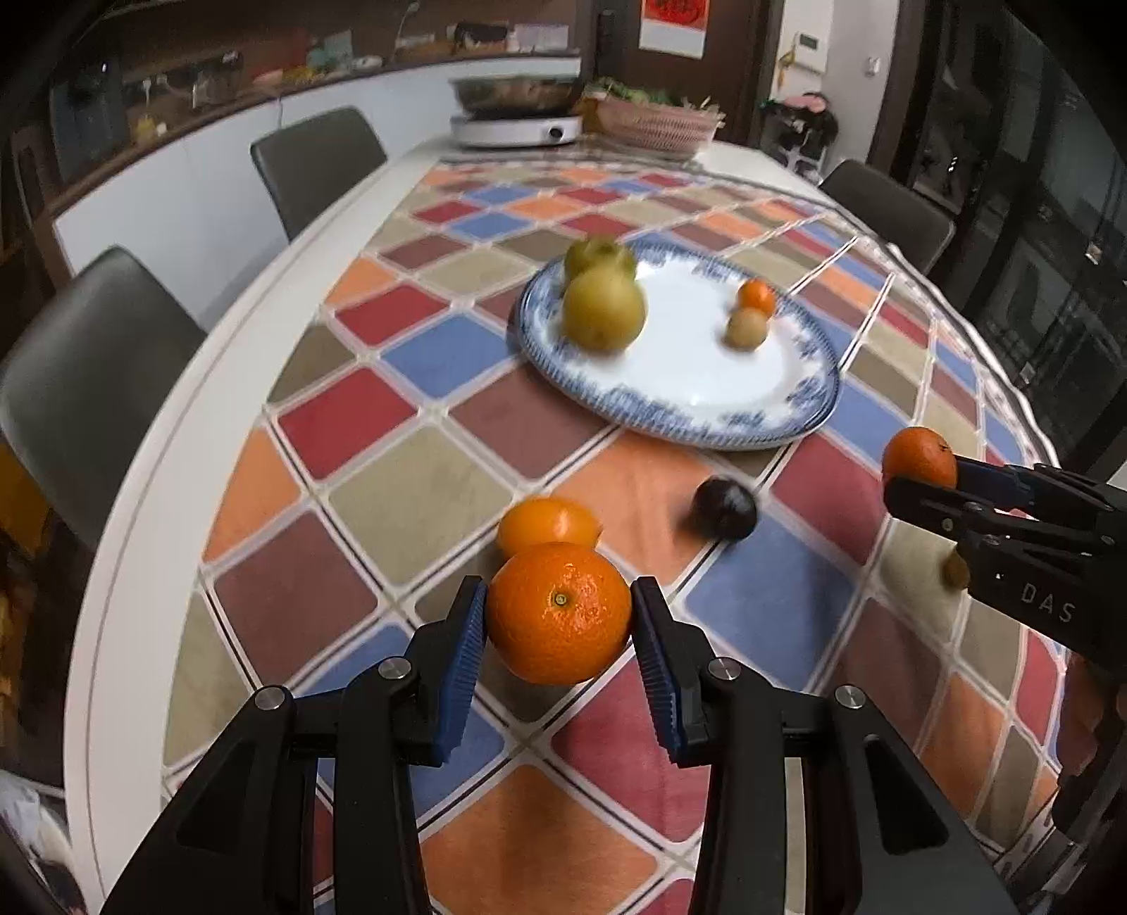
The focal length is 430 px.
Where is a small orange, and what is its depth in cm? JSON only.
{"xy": [557, 604], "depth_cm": 9.6}
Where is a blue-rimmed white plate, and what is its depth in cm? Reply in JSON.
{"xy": [678, 386], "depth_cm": 23.5}
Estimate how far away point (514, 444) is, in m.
0.21
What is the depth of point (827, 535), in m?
0.19
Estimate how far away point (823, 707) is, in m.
0.07
